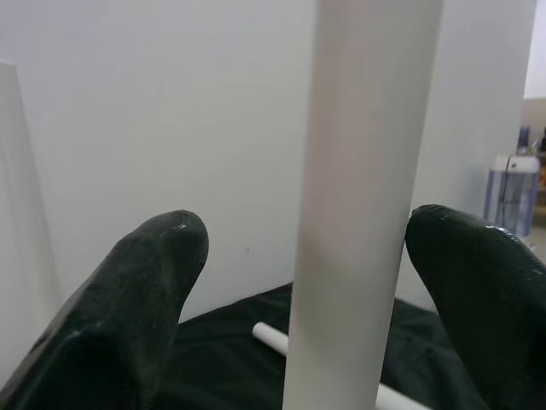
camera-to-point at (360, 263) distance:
3.4 inches
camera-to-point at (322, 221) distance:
3.4 inches
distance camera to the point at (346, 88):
3.1 inches
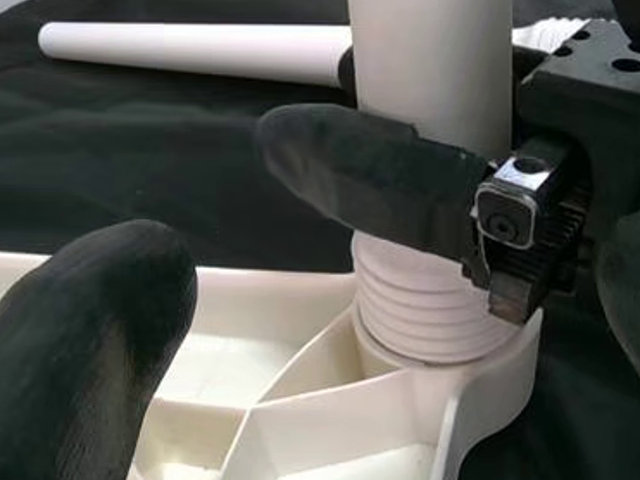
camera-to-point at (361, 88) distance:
5.6 inches
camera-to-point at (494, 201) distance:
4.6 inches
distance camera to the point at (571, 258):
5.2 inches
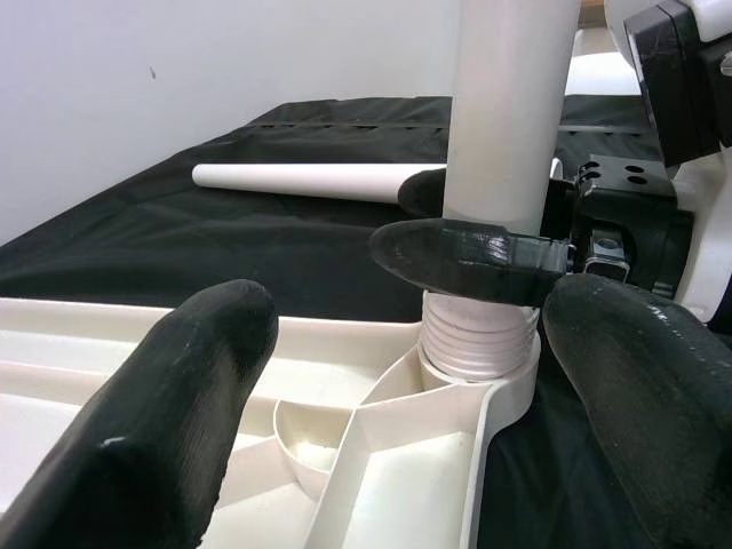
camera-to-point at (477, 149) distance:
5.9 inches
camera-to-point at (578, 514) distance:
6.1 inches
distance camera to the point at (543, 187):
5.9 inches
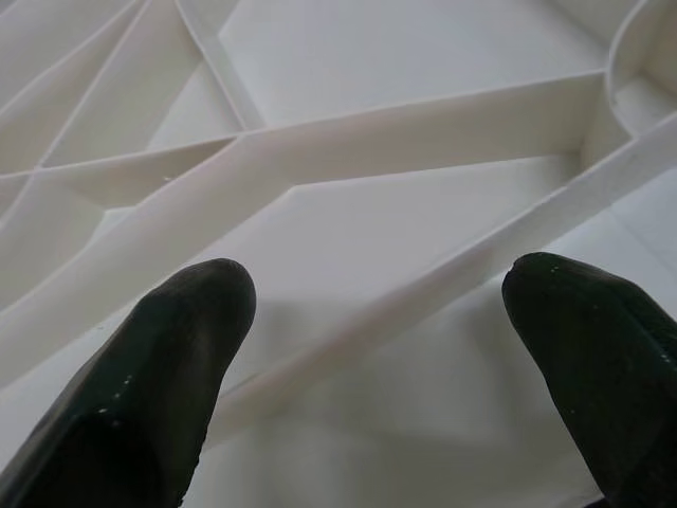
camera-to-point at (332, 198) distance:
5.6 inches
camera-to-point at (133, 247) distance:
5.5 inches
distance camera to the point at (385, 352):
4.5 inches
